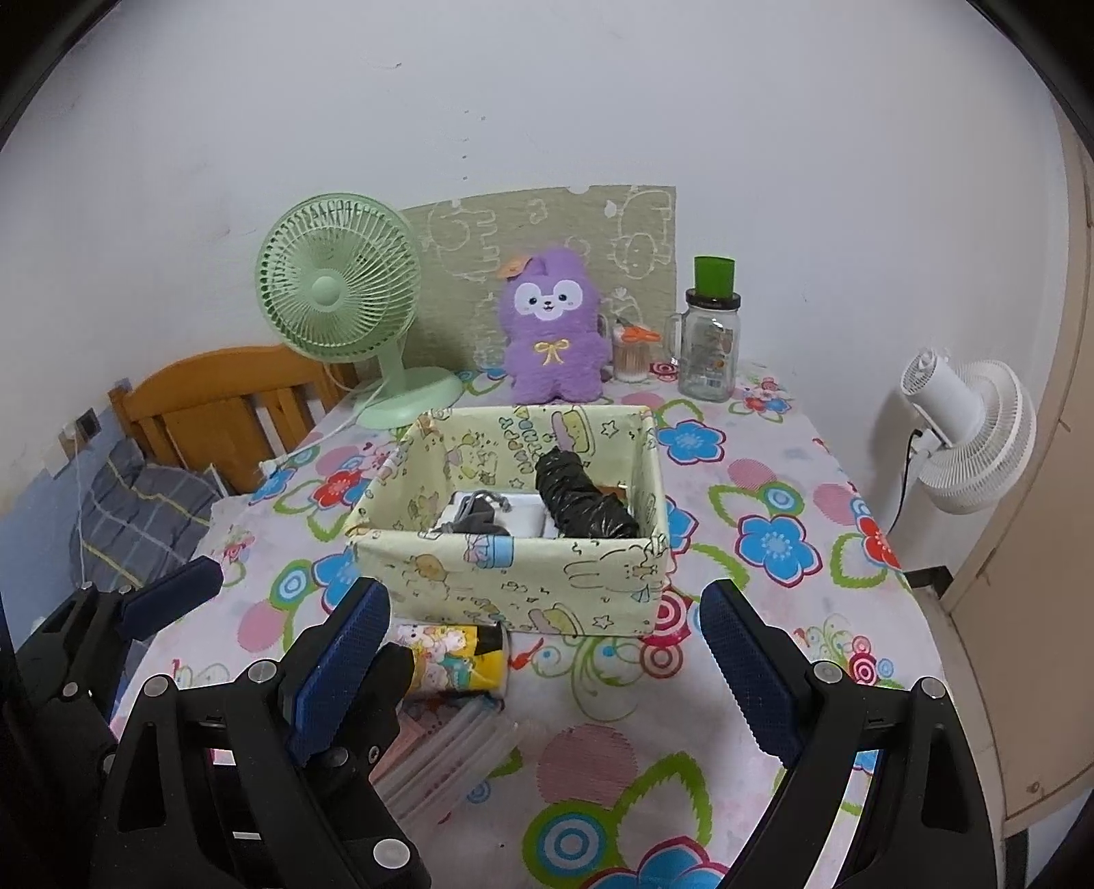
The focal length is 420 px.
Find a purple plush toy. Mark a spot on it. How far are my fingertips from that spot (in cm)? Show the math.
Where the fingertips would meet: at (547, 584), depth ≈ 12.9 cm
Purple plush toy: at (556, 353), depth ≈ 52.4 cm
Forward = object depth - fingertip depth = 52.4 - 12.9 = 39.5 cm
Right of the fingertips ≈ 1.5 cm
Down from the fingertips ≈ -18.4 cm
Total distance = sqrt(forward^2 + right^2 + down^2) = sqrt(39.5^2 + 1.5^2 + (-18.4)^2) = 43.6 cm
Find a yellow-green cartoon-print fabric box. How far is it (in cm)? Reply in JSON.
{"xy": [567, 585], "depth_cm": 23.7}
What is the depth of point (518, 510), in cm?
35.0
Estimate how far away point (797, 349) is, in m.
0.599
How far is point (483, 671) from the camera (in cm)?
23.5
